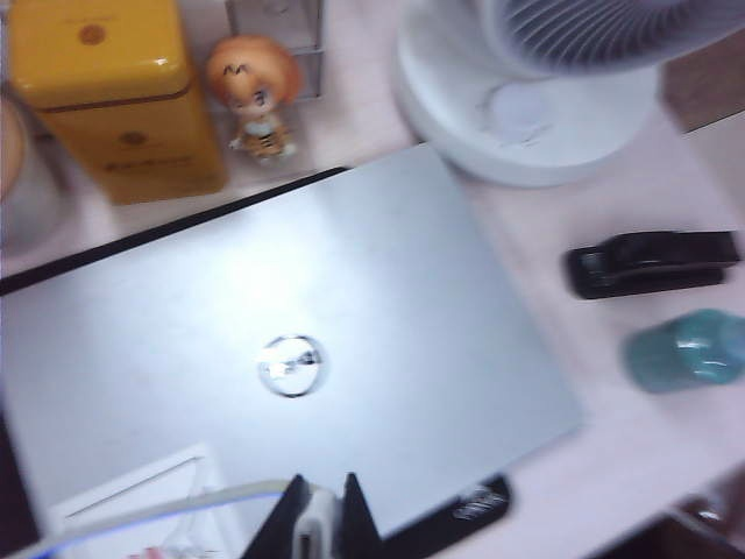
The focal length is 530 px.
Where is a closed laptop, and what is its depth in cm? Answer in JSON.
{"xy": [279, 348], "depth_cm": 34.3}
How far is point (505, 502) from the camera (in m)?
0.345
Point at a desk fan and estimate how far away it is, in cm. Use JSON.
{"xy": [547, 69], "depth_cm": 32.3}
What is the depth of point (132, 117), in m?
0.295
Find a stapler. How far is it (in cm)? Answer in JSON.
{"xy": [652, 261], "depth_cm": 37.5}
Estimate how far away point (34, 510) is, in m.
0.305
